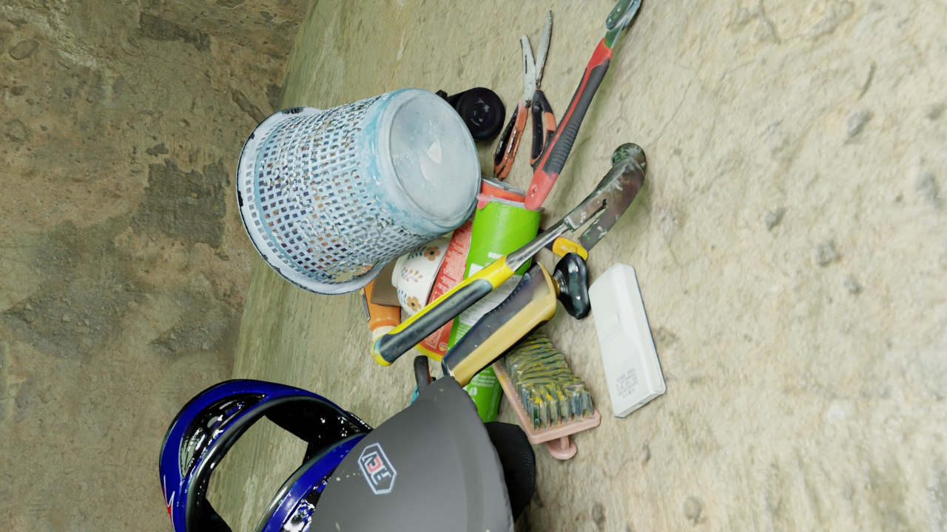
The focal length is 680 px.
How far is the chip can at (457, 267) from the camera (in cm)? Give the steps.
Edge pixels: (507, 183), (419, 351)
Real size across the line of sight ≈ 22.0 cm
Size in the image = √((507 - 419)² + (351 - 183)²) = 190 px
Depth = focal length × real size / size in the image = 680 × 22.0 / 190 = 78.7 cm
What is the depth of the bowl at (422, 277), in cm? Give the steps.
Edge pixels: (437, 238), (408, 316)
Real size across the line of sight ≈ 10.4 cm
Size in the image = √((437 - 408)² + (316 - 238)²) = 83 px
Depth = focal length × real size / size in the image = 680 × 10.4 / 83 = 85.2 cm
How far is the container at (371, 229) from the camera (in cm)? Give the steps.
Edge pixels: (364, 198), (364, 270)
Real size across the line of sight ≈ 12.5 cm
Size in the image = 270 - 198 = 72 px
Depth = focal length × real size / size in the image = 680 × 12.5 / 72 = 118.1 cm
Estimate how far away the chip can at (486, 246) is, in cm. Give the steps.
Edge pixels: (523, 206), (479, 414)
Real size across the line of sight ≈ 22.2 cm
Size in the image = √((523 - 479)² + (414 - 206)²) = 213 px
Depth = focal length × real size / size in the image = 680 × 22.2 / 213 = 70.9 cm
